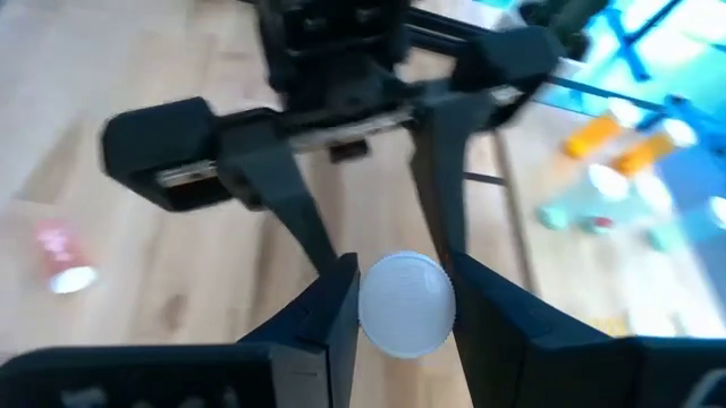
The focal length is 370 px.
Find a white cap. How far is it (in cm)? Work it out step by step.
Position in the image: (406, 302)
Opposite edges: (407, 252), (407, 357)
Apparent span = 357 - 252 = 105 px
Actual span ~ 2.6 cm
Depth = focal length * actual span / apparent span = 370 * 2.6 / 105 = 9.2 cm
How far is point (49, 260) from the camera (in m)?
0.311
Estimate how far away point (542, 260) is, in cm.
29.0
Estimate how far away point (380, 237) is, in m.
0.422
